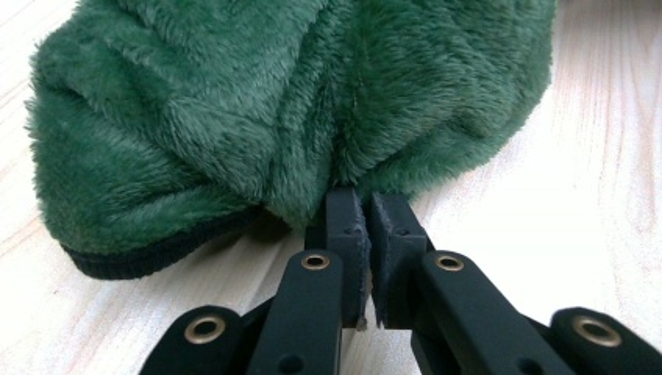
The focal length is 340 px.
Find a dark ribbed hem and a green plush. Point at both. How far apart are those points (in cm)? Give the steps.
Dark ribbed hem: pixel (131, 264), depth ≈ 9.0 cm
Green plush: pixel (219, 107), depth ≈ 8.6 cm
Difference in the image plane ≈ 4.8 cm
Depth difference = 9.0 − 8.6 = 0.4 cm
Total distance = √(difference in the image plane² + depth difference²) = √(4.8² + 0.4²) = 4.8 cm
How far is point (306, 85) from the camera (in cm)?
8.3
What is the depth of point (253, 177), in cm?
9.3
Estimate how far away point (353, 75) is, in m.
0.081
